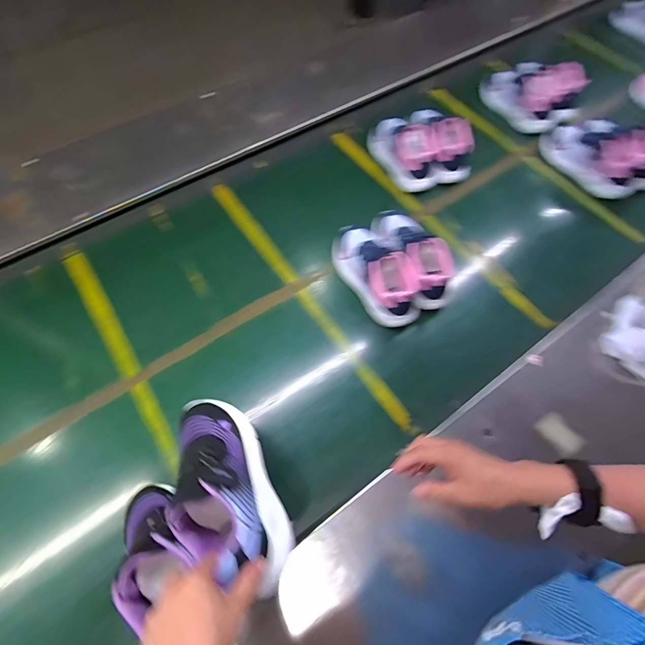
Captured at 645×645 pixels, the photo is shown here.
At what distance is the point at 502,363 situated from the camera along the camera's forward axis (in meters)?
0.62

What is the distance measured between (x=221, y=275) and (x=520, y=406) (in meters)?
0.63

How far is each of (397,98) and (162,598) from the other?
1075mm

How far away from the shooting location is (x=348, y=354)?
628 mm

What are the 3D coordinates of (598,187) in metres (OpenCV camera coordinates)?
(0.661, -0.325, 0.794)

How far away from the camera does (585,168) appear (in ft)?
2.60

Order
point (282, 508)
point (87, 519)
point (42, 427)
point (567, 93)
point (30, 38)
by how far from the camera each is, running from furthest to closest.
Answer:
point (30, 38) → point (567, 93) → point (42, 427) → point (87, 519) → point (282, 508)

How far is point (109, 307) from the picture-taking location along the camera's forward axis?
65.1 centimetres

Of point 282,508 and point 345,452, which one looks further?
point 345,452

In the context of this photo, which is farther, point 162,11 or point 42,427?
point 162,11

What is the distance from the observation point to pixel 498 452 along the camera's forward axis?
53.4 cm

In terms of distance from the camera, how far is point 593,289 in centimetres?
106.7

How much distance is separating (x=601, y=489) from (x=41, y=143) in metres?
2.21

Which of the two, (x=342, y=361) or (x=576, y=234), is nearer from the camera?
(x=342, y=361)

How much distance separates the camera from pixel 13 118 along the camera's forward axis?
4.798ft

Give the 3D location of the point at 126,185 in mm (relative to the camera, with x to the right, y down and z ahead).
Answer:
(-452, -316, 763)

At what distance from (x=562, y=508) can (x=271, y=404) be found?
419 millimetres

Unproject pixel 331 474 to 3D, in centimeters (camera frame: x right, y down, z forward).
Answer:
(1.5, 25.4, 55.5)

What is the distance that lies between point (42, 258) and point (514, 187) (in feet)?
4.18

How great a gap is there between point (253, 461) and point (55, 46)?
2.29m

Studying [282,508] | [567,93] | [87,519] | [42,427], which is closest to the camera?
[282,508]

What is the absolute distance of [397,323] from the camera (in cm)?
63.8

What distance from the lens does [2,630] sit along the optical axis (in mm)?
430
